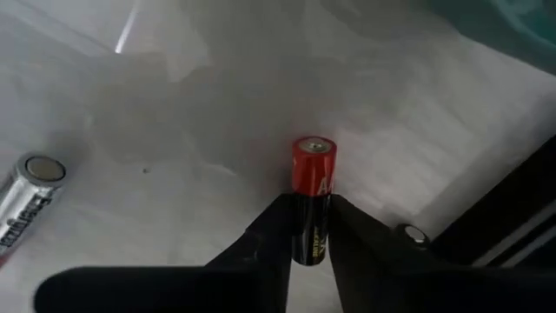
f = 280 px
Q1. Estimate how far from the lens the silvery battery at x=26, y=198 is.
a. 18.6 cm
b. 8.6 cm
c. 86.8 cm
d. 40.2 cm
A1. b

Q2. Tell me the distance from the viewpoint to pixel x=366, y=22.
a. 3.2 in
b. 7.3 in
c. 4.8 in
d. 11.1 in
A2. a

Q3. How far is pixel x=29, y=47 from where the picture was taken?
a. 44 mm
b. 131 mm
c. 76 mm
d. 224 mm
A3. c

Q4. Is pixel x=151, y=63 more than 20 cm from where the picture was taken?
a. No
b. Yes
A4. a

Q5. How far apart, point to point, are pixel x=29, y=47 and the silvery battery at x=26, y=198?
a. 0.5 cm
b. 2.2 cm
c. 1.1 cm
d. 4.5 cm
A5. d

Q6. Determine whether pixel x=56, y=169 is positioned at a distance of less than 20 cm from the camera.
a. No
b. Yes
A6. b

